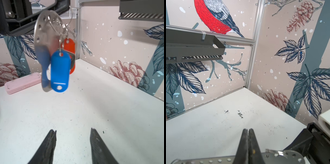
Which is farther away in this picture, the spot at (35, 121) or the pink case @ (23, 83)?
the pink case @ (23, 83)
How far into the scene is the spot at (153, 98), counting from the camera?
51.2 centimeters
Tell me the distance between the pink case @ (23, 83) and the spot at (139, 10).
61.8 centimeters
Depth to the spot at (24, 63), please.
61.8 centimeters
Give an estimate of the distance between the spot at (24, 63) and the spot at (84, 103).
50.0 centimeters
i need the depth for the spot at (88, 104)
45.8 centimeters
